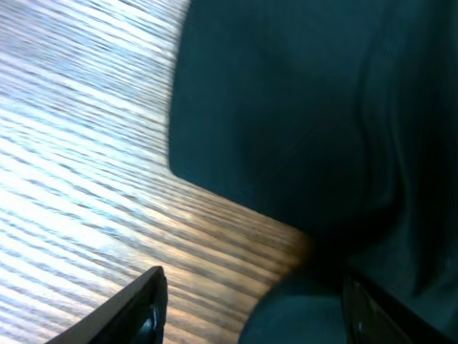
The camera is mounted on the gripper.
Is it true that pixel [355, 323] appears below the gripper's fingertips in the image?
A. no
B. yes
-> B.
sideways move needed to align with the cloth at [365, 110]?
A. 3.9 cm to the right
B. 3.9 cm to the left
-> A.
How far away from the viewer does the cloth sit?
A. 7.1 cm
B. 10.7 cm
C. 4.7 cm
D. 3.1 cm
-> B.
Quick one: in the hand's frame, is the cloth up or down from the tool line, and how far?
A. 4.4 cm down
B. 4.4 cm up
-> B.
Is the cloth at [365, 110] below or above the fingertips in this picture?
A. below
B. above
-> B.
